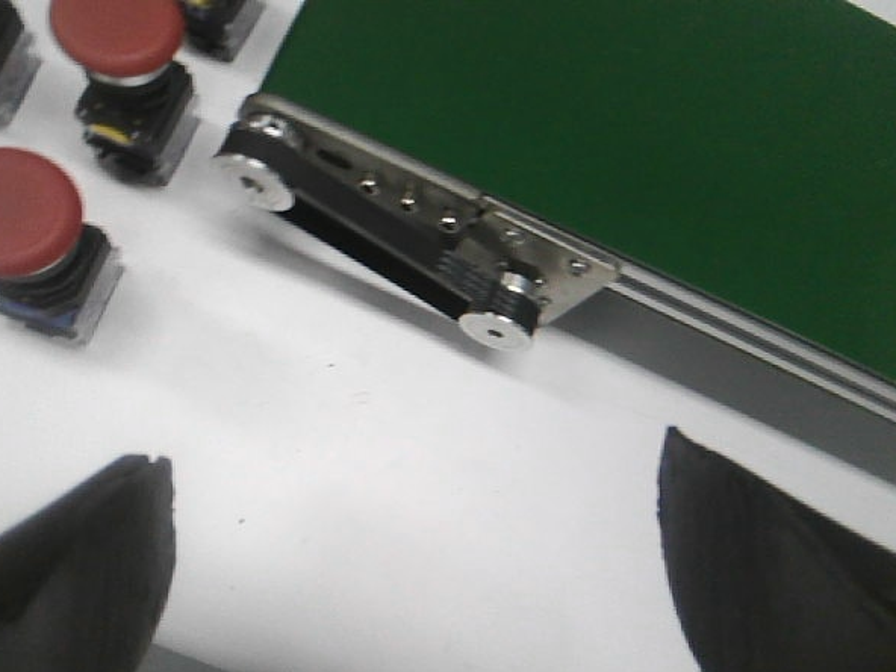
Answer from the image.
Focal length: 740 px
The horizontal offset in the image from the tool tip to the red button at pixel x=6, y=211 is 4 inches to the left.
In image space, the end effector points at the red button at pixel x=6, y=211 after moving up.
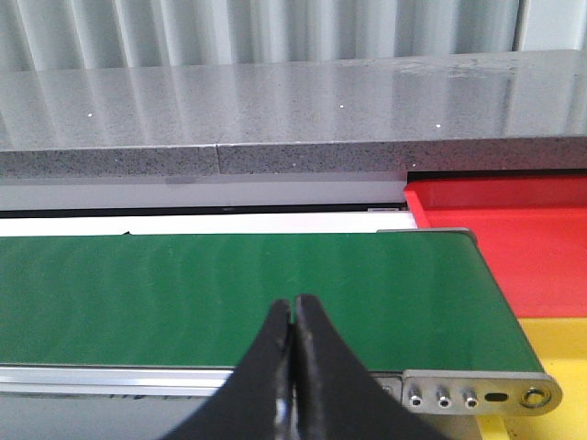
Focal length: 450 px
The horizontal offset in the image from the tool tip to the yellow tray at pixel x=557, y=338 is 7 inches to the right.
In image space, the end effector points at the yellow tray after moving down.
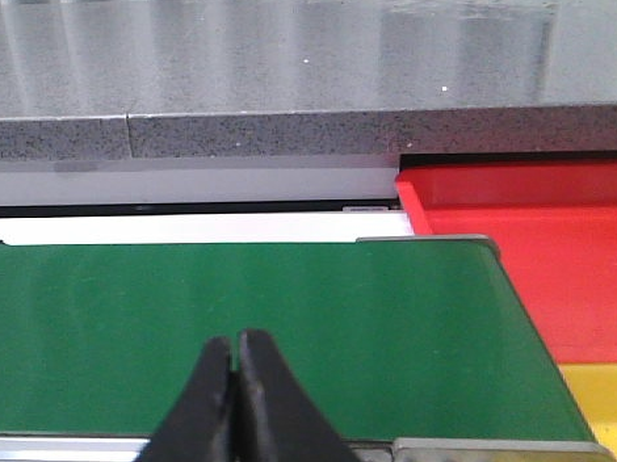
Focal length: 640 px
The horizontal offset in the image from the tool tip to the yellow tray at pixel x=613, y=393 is 7 inches to the right.
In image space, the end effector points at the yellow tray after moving down.
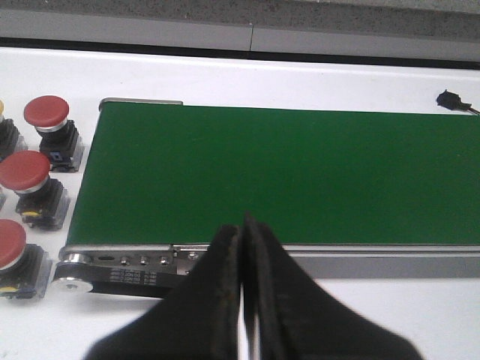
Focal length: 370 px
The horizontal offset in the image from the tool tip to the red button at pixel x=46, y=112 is 7 inches to the left.
